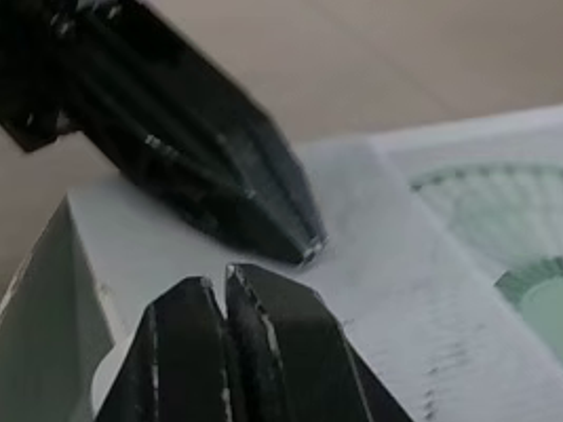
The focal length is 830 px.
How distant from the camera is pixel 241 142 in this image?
6.73 inches

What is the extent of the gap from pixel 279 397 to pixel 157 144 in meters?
0.109

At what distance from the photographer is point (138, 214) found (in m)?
0.185

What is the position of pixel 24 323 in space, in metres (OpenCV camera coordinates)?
(-0.060, 0.026, 0.186)

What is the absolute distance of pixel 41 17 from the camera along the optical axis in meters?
0.173

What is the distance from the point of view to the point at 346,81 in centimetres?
39.5

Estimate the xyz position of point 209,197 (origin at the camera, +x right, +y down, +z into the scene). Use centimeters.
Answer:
(-1.5, -0.3, 17.3)

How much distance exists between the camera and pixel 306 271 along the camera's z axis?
184 mm

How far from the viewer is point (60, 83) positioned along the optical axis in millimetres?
181

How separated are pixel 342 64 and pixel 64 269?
0.246 meters

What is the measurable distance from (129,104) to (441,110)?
9.29 inches

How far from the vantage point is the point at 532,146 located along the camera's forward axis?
23.3 cm

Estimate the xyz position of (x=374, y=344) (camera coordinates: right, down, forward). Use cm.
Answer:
(1.8, 2.7, 17.3)

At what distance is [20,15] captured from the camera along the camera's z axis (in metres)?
0.176

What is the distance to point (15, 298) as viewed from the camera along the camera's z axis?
0.182 meters

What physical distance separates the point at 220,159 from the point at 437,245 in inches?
2.34

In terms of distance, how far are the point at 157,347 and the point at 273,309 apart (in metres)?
0.013

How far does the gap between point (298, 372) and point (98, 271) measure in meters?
0.108
